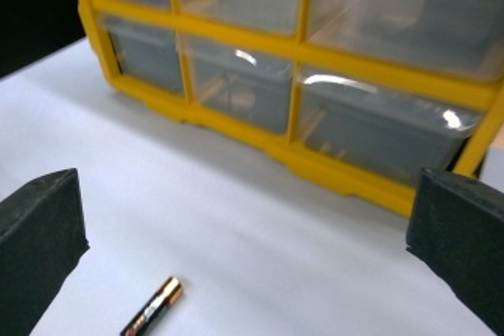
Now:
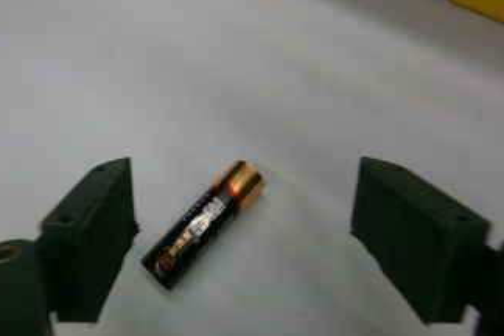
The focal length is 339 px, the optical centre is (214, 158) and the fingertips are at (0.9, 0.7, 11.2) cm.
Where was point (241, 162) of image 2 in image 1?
[171, 277]
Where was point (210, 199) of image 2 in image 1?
[154, 298]
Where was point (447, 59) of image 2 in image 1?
[288, 208]
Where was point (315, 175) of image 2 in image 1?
[213, 281]
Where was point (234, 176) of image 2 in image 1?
[167, 285]
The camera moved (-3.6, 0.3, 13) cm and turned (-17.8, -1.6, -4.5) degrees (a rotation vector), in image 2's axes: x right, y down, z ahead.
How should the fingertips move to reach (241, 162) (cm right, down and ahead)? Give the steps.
Match in image 1: (171, 277)
Lens distortion: small
Without the rotation = (171, 277) rotated by (17.8, 1.6, 4.5) degrees = (178, 164)
Disparity in x = 178 - 241 = -63 px
Pixels from centre = 178 - 214 = -36 px
Depth = (focal length * move right - pixels from centre * move ahead) / disparity = (339 * (-3.6) - (-36) * 13) / (-63) = (-1220.4 - (-468)) / (-63) = -752.4 / (-63) = 11.9 cm
Right of the camera = (x - centre x) * depth / focal length = (241 - 214) * 11.9 / 339 = 0.9 cm
Down from the camera = (y - centre y) * depth / focal length = (162 - 158) * 11.9 / 339 = 0.1 cm
From the fingertips = (right, down, depth) - fingertips = (0.9, 0.1, 11.9) - (0.9, 0.7, 11.2) = (0.0, -0.6, 0.7) cm
Is that point where the fingertips would close? maybe
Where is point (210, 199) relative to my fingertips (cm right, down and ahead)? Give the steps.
Match in image 1: (154, 298)
Lens distortion: small
Without the rotation = (154, 298) rotated by (17.8, 1.6, 4.5) degrees = (162, 181)
Disparity in x = 162 - 210 = -48 px
Pixels from centre = 162 - 214 = -52 px
Depth = (focal length * move right - pixels from centre * move ahead) / disparity = (339 * (-3.6) - (-52) * 13) / (-48) = (-1220.4 - (-676)) / (-48) = -544.4 / (-48) = 11.3 cm
Right of the camera = (x - centre x) * depth / focal length = (210 - 214) * 11.3 / 339 = -0.1 cm
Down from the camera = (y - centre y) * depth / focal length = (199 - 158) * 11.3 / 339 = 1.4 cm
From the fingertips = (right, down, depth) - fingertips = (-0.1, 1.4, 11.3) - (0.9, 0.7, 11.2) = (-1.0, 0.7, 0.1) cm
Is that point where the fingertips would close? yes
